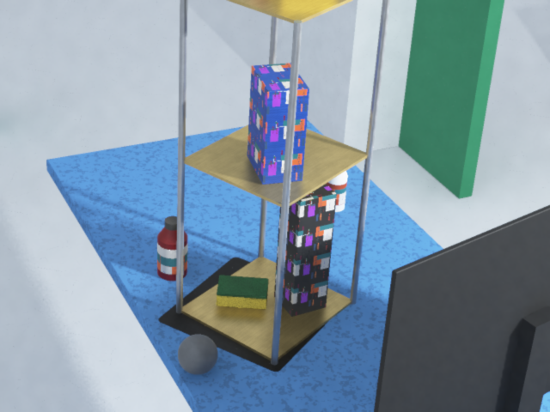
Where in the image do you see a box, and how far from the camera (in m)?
[308,251], 1.986 m

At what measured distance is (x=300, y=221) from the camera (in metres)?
1.942

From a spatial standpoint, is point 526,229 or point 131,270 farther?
point 131,270

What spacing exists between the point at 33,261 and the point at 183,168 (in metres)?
1.903

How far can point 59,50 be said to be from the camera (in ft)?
16.735

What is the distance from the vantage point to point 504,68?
5200 mm

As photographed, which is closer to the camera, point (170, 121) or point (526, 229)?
point (526, 229)

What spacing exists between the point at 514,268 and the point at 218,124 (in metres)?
3.105

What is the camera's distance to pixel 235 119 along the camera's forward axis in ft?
15.128

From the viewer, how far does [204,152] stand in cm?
191.4

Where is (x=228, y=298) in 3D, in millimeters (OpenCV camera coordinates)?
(-84, 165, 2049)

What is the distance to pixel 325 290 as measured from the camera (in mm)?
2053

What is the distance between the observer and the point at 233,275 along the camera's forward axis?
6.870 ft

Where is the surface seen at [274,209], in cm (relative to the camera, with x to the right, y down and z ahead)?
(-0.1, 0.8, 236.9)

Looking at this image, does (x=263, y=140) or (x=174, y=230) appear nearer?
(x=263, y=140)

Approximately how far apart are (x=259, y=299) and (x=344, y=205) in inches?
16.22

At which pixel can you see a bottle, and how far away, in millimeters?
[169, 251], 2096 millimeters

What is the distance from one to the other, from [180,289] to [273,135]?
382 millimetres

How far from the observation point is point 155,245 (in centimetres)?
222.9
